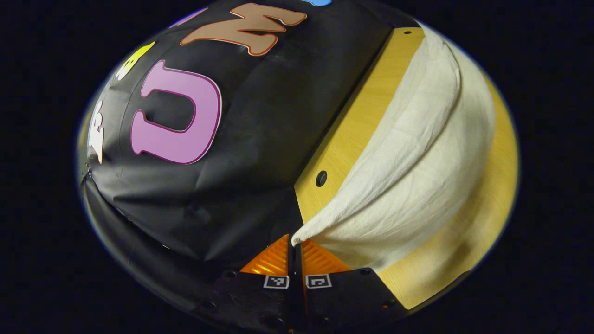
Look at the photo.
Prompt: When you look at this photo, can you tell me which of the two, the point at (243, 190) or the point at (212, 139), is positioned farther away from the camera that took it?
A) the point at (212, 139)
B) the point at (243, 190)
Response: B

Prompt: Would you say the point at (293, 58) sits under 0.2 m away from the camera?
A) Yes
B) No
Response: B

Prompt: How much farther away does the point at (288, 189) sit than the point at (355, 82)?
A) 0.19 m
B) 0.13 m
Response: A

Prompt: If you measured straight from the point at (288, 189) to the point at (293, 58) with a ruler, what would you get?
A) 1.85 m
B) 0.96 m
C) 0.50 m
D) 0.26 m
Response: C

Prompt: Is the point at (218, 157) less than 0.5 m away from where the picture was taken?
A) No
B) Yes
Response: B

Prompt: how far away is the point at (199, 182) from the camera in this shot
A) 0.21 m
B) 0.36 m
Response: B

